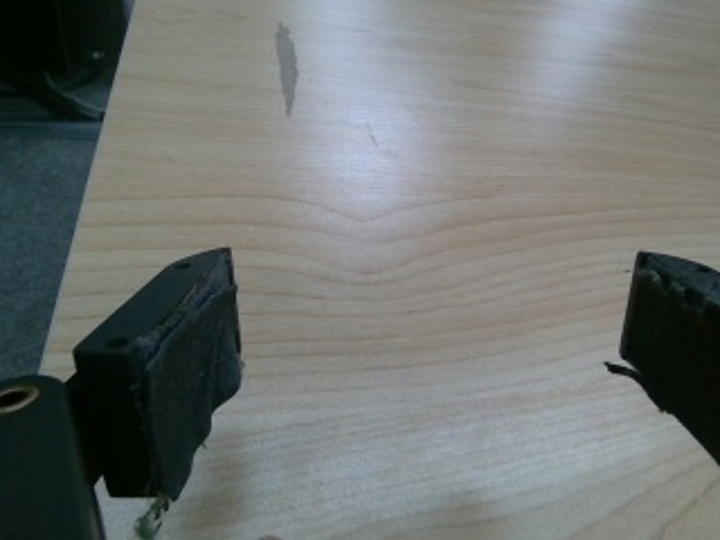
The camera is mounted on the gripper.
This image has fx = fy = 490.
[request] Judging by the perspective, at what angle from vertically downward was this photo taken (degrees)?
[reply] about 43°
